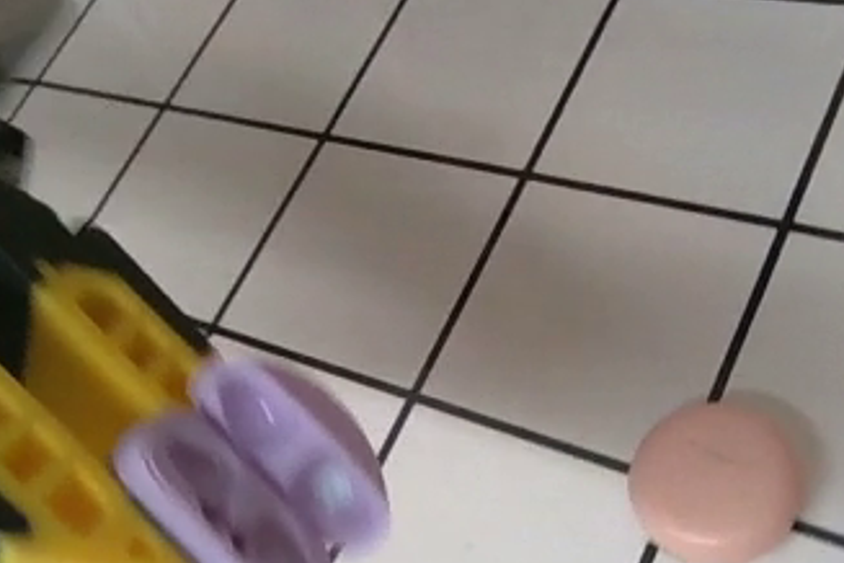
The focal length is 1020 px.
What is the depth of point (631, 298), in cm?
35.6
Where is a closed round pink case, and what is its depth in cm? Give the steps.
Location: (718, 481)
Opposite edges: (641, 522), (791, 447)
Size in the image = sqrt((791 - 641)^2 + (522 - 447)^2) = 168 px
Real size ≈ 4.8 cm
Distance = focal length * real size / size in the image = 1020 * 4.8 / 168 = 29.1 cm
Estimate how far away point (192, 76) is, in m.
0.50
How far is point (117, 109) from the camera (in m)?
0.51
